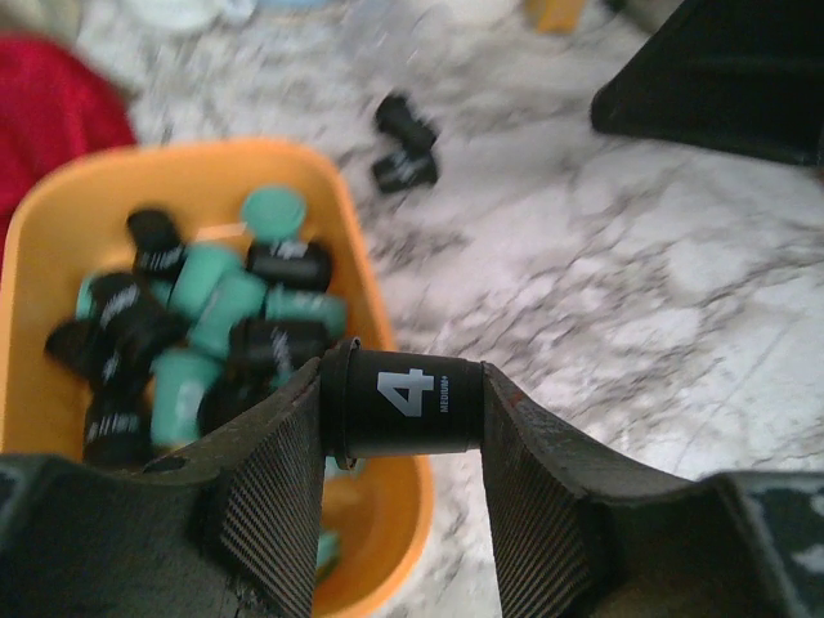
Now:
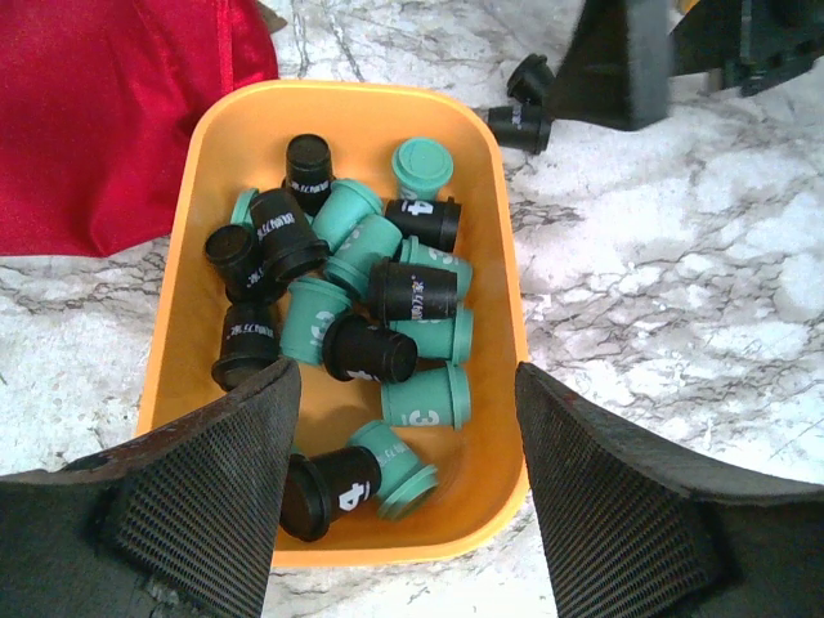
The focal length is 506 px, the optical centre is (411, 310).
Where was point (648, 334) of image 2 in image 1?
[551, 344]
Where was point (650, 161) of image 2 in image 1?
[528, 175]
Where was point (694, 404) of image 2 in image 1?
[607, 407]
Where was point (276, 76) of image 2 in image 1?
[133, 147]
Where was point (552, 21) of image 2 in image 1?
[415, 54]
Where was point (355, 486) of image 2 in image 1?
hidden
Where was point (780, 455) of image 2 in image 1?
[697, 440]
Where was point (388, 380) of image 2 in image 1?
hidden
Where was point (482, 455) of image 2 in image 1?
[389, 507]
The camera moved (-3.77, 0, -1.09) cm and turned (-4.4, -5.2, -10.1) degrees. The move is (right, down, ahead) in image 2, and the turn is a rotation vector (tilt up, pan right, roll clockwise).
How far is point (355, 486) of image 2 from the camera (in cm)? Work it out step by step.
In image 1: hidden, so can't triangulate
Depth by eye ≈ 21.6 cm
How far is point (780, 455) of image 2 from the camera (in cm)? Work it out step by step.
In image 1: (697, 440)
Lens distortion: small
Without the rotation = (697, 440) rotated by (4.4, 5.2, 10.1) degrees = (728, 459)
Disparity in x = 728 − 780 = -52 px
Pixels from centre = 728 − 411 = 317 px
Depth = (focal length × move right − pixels from centre × move ahead) / disparity = (506 × (-3.77) − 317 × (-1.09)) / (-52) = (-1907.62 − (-345.53)) / (-52) = -1562.09 / (-52) = 30.0 cm
